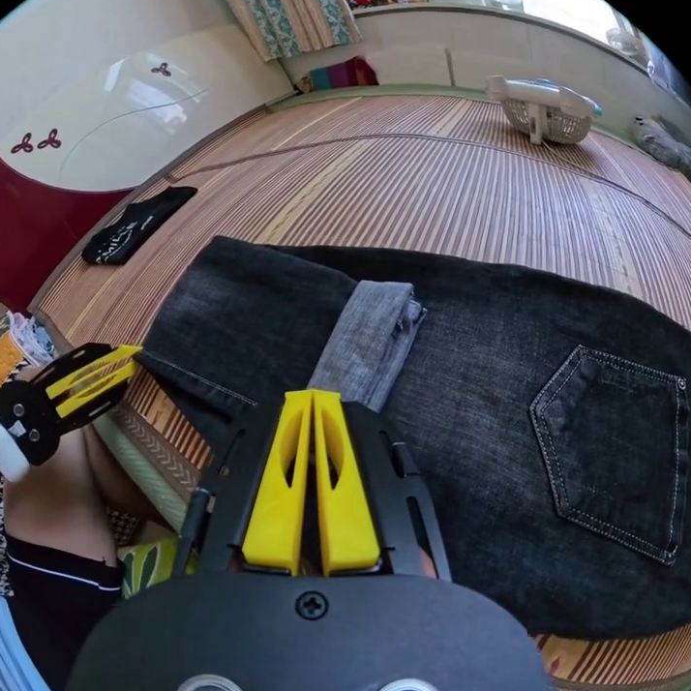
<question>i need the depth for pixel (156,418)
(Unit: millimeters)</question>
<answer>370 mm.</answer>
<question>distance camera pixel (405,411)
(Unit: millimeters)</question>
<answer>271 mm.</answer>
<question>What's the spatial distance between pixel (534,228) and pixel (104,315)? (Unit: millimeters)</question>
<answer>1011 mm.</answer>
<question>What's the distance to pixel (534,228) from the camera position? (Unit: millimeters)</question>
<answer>389 mm.</answer>
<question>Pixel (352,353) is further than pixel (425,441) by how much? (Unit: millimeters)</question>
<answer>37 mm.</answer>
